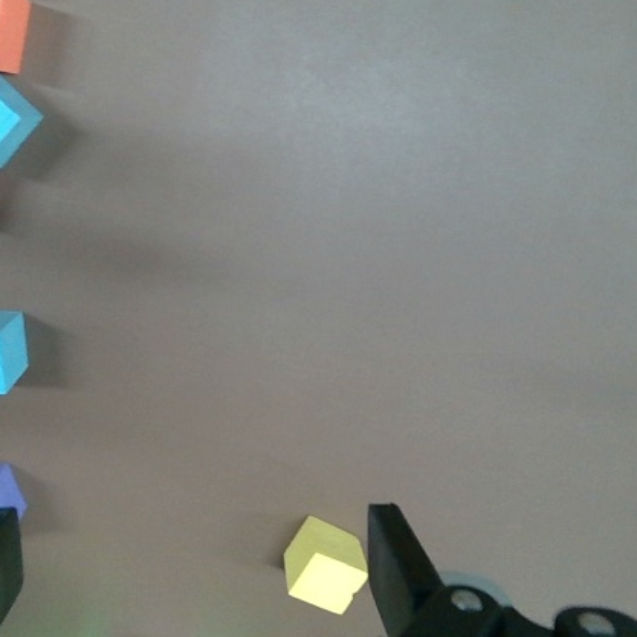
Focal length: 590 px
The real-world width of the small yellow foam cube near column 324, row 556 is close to 8.4 centimeters.
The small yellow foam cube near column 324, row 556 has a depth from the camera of 58.4 centimeters.
